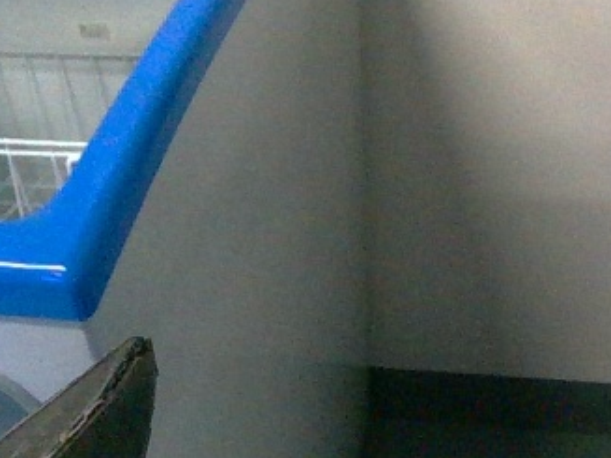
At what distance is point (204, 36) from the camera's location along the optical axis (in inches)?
14.29

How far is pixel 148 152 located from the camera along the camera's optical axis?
1.018 feet

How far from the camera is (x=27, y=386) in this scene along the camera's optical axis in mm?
300

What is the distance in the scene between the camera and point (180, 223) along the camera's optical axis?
0.35 m

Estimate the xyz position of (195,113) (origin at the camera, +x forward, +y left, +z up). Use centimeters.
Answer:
(35.7, 5.1, 5.5)

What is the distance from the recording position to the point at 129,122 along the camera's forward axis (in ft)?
1.03

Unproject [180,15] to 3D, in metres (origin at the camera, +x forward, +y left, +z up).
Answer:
(0.377, 0.062, 0.107)

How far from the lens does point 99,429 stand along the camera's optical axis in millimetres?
87

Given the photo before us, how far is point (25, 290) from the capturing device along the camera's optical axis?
0.27m

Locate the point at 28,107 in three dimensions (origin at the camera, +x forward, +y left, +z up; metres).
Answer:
(0.849, 0.300, 0.134)

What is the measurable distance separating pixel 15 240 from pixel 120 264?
38mm

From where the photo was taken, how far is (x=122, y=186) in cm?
29.6

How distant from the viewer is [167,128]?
1.070 ft
